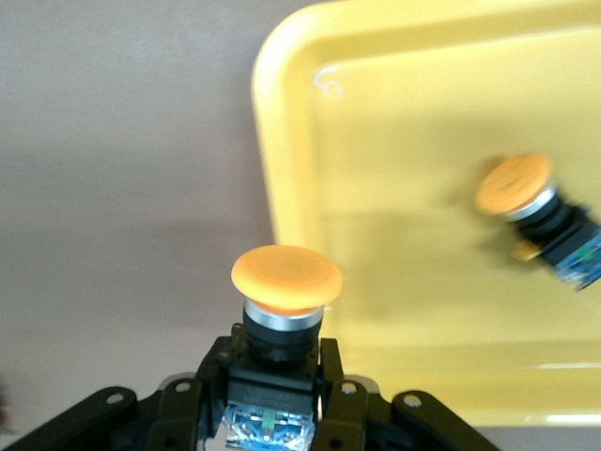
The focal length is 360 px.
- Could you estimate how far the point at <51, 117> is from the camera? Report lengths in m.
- 0.223 m.
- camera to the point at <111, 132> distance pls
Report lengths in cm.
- 22.3 cm.
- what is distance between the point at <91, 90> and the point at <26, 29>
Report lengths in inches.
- 1.8 in.
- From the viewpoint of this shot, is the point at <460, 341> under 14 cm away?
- No.
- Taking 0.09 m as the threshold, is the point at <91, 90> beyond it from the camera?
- Yes.
